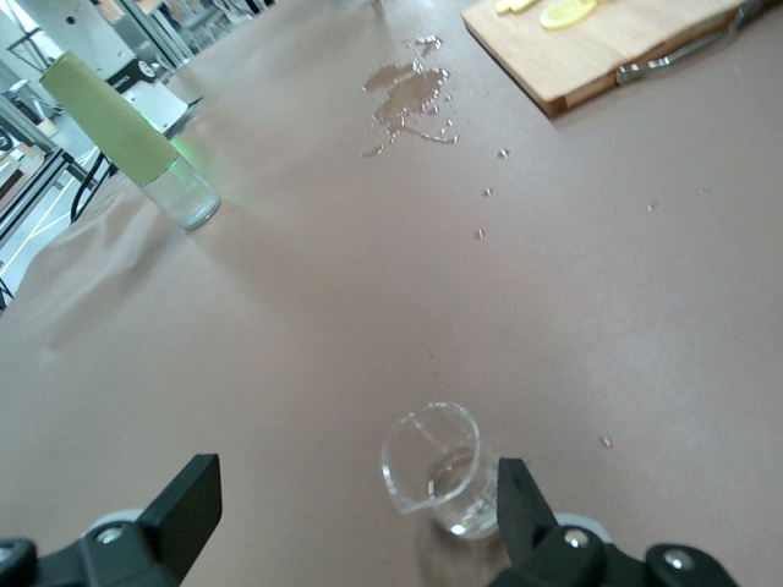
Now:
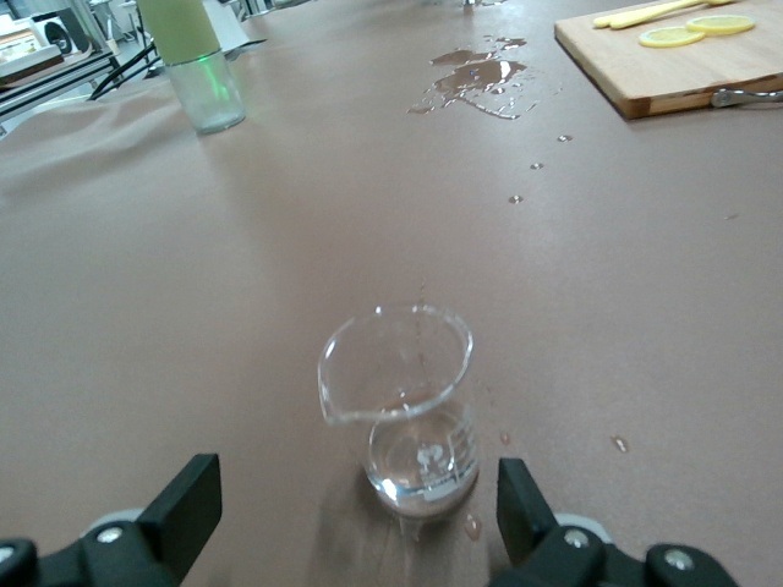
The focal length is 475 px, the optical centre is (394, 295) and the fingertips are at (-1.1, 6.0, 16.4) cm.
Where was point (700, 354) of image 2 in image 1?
[652, 349]
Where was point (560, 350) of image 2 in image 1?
[546, 374]
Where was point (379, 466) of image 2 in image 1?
[446, 518]
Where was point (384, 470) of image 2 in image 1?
[451, 520]
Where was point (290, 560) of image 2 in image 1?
out of view
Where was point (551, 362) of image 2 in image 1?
[542, 387]
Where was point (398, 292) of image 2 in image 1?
[411, 352]
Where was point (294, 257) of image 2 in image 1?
[318, 341]
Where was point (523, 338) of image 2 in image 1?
[516, 370]
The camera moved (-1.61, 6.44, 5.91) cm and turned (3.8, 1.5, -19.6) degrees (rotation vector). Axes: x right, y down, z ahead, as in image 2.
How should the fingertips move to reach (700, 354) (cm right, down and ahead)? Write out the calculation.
Same point in image 1: (652, 349)
Lens distortion: small
Corrected for the turn = (652, 349) rotated by (-3.8, -1.5, 19.6) degrees = (602, 462)
Disparity in y = 462 - 354 = 108 px
Pixels from centre = 462 - 295 = 167 px
Depth = (focal length × move down - pixels from centre × move ahead) / disparity = (475 × 6.44 - 167 × 5.91) / 108 = (3059 - 986.97) / 108 = 2072.03 / 108 = 19.2 cm
Right of the camera = (x - centre x) × depth / focal length = (700 - 394) × 19.2 / 475 = 12.4 cm
Down from the camera = (y - centre y) × depth / focal length = (354 - 295) × 19.2 / 475 = 2.4 cm
Offset = (right, down, depth) - fingertips = (12.4, 2.4, 19.2) - (-1.1, 6.0, 16.4) = (13.5, -3.6, 2.8) cm
Would the fingertips close on that exact spot? no
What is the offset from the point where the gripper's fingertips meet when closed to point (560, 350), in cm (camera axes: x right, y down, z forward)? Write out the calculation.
Same point in image 1: (546, 374)
Lens distortion: small
Corrected for the turn = (546, 374) rotated by (-3.8, -1.5, 19.6) degrees = (494, 451)
Disparity in y = 451 - 350 = 101 px
Pixels from centre = 451 - 295 = 156 px
Depth = (focal length × move down - pixels from centre × move ahead) / disparity = (475 × 6.44 - 156 × 5.91) / 101 = (3059 - 921.96) / 101 = 2137.04 / 101 = 21.2 cm
Right of the camera = (x - centre x) × depth / focal length = (560 - 394) × 21.2 / 475 = 7.4 cm
Down from the camera = (y - centre y) × depth / focal length = (350 - 295) × 21.2 / 475 = 2.5 cm
Offset = (right, down, depth) - fingertips = (7.4, 2.5, 21.2) - (-1.1, 6.0, 16.4) = (8.5, -3.5, 4.8) cm
Would the fingertips close on that exact spot? no
